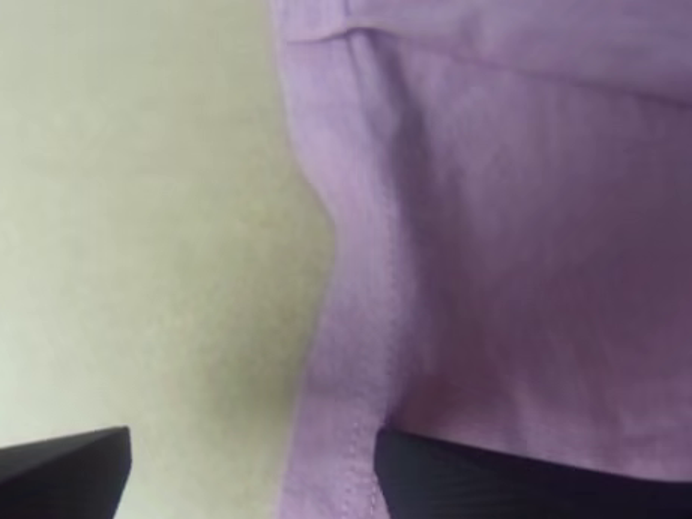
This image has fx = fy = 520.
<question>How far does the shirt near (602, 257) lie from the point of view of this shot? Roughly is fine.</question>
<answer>16cm</answer>
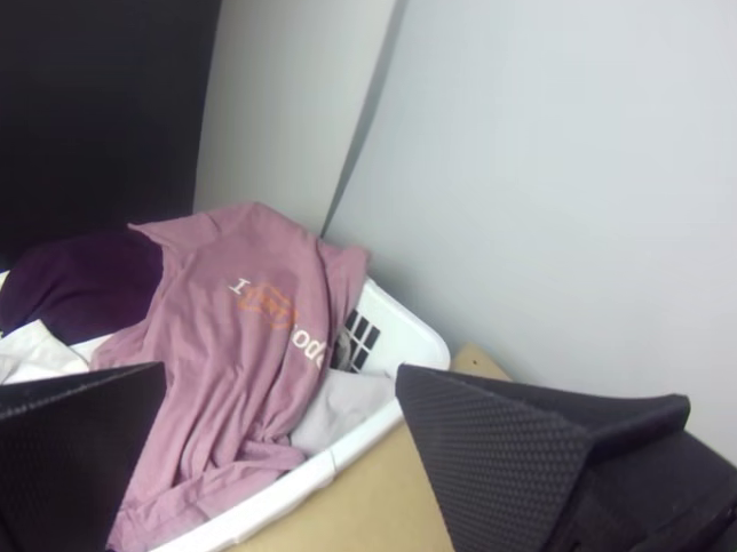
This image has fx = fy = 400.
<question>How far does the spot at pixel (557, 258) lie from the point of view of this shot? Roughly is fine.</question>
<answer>53cm</answer>
